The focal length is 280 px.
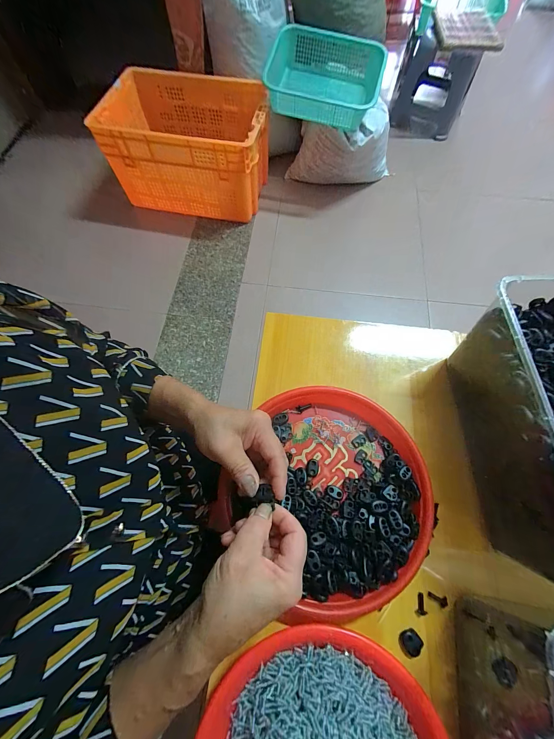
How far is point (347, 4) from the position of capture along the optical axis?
100.3 centimetres

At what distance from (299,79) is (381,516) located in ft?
5.020

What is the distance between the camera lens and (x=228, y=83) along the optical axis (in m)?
1.073

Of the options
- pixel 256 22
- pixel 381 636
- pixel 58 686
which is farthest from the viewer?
pixel 256 22

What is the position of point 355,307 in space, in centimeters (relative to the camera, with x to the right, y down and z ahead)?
(31.0, -24.4, 111.7)

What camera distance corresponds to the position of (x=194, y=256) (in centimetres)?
116.0

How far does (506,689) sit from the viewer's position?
259 millimetres

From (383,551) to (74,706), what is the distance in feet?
0.897

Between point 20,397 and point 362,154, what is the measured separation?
4.536 feet

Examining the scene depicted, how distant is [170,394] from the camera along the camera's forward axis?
0.317m

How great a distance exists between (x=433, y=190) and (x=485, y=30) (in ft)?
2.006

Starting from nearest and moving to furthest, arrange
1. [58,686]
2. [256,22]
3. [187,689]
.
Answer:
1. [58,686]
2. [187,689]
3. [256,22]

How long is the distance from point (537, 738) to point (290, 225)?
144.9cm

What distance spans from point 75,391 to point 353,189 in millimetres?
1552

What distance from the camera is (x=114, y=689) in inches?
8.69

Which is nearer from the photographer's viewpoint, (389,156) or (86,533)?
(86,533)

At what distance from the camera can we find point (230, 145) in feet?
3.048

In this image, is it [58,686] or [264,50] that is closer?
[58,686]

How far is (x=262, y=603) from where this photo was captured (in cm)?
20.7

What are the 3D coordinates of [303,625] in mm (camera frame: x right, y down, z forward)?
(27, 255, 280)

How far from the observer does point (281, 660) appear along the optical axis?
0.276 meters

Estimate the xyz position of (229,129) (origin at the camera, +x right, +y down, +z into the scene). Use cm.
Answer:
(-20.5, -104.5, 123.6)

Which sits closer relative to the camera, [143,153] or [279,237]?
[143,153]
